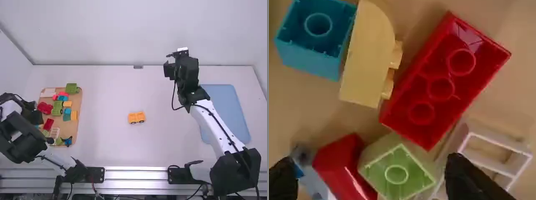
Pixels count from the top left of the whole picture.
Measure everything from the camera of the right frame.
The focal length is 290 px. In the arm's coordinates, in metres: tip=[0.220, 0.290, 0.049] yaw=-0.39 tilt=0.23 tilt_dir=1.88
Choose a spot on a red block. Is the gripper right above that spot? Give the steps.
Red block: pixel (444, 82)
Going straight down, the gripper lands at: (387, 106)
Error right in the picture ≈ 0.028 m
Error up in the picture ≈ 0.013 m
Picture right, in the arm's axes = (cos(yaw), sin(yaw)) = (cos(-0.39), sin(-0.39)) = (0.925, -0.380)
Picture up, in the arm's axes = (-sin(yaw), cos(yaw)) = (0.380, 0.925)
Move = error right * picture right + error up * picture up = 0.028 * (0.925, -0.380) + 0.013 * (0.380, 0.925) = (0.031, 0.001) m
Target = tip + move = (0.220, 0.290) + (0.031, 0.001) = (0.251, 0.291) m
Distance to move = sqrt(0.031^2 + 0.001^2) = 0.031 m
Lined up (within 0.02 m)? 0.031 >= 0.02, so no
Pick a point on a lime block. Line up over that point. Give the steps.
Lime block: pixel (397, 169)
Going straight down, the gripper lands at: (387, 106)
Error right in the picture ≈ 0.005 m
Error up in the picture ≈ -0.042 m
Picture right, in the arm's axes = (cos(yaw), sin(yaw)) = (cos(-0.39), sin(-0.39)) = (0.925, -0.380)
Picture up, in the arm's axes = (-sin(yaw), cos(yaw)) = (0.380, 0.925)
Move = error right * picture right + error up * picture up = 0.005 * (0.925, -0.380) + (-0.042) * (0.380, 0.925) = (-0.011, -0.041) m
Target = tip + move = (0.220, 0.290) + (-0.011, -0.041) = (0.209, 0.249) m
Distance to move = sqrt((-0.011)^2 + (-0.041)^2) = 0.042 m
Lined up to begin with (within 0.02 m)? 0.042 >= 0.02, so no
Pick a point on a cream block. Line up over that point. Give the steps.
Cream block: pixel (366, 57)
Going straight down, the gripper lands at: (387, 106)
Error right in the picture ≈ -0.009 m
Error up in the picture ≈ 0.028 m
Picture right, in the arm's axes = (cos(yaw), sin(yaw)) = (cos(-0.39), sin(-0.39)) = (0.925, -0.380)
Picture up, in the arm's axes = (-sin(yaw), cos(yaw)) = (0.380, 0.925)
Move = error right * picture right + error up * picture up = -0.009 * (0.925, -0.380) + 0.028 * (0.380, 0.925) = (0.002, 0.029) m
Target = tip + move = (0.220, 0.290) + (0.002, 0.029) = (0.222, 0.319) m
Distance to move = sqrt(0.002^2 + 0.029^2) = 0.029 m
Lined up to begin with (within 0.02 m)? 0.029 >= 0.02, so no
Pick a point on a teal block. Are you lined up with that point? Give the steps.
Teal block: pixel (307, 60)
Going straight down, the gripper lands at: (387, 106)
Error right in the picture ≈ -0.039 m
Error up in the picture ≈ 0.024 m
Picture right, in the arm's axes = (cos(yaw), sin(yaw)) = (cos(-0.39), sin(-0.39)) = (0.925, -0.380)
Picture up, in the arm's axes = (-sin(yaw), cos(yaw)) = (0.380, 0.925)
Move = error right * picture right + error up * picture up = -0.039 * (0.925, -0.380) + 0.024 * (0.380, 0.925) = (-0.027, 0.037) m
Target = tip + move = (0.220, 0.290) + (-0.027, 0.037) = (0.193, 0.327) m
Distance to move = sqrt((-0.027)^2 + 0.037^2) = 0.046 m
Lined up (within 0.02 m)? 0.046 >= 0.02, so no
